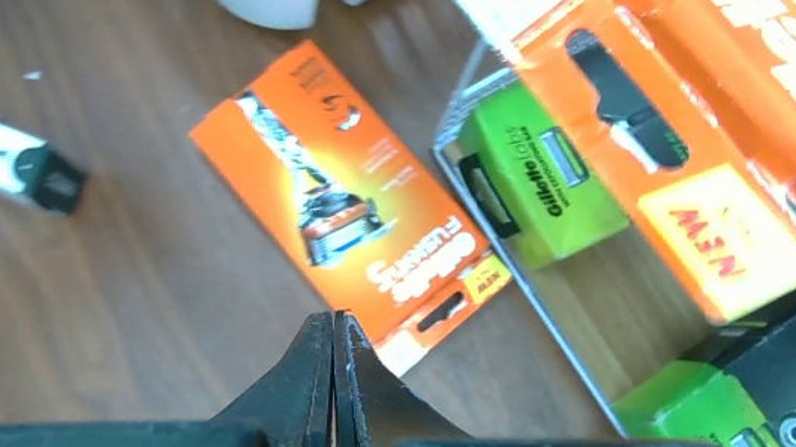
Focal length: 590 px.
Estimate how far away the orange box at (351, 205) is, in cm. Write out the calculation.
Actual span: about 19.6 cm
Edge pixels: (249, 87), (456, 326)
Span in pixels = sqrt((456 - 249)^2 + (326 - 87)^2) = 316 px
Depth = focal length * actual span / span in pixels = 590 * 19.6 / 316 = 36.6 cm
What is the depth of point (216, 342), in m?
0.374
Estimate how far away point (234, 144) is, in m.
0.365
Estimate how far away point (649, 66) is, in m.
0.115
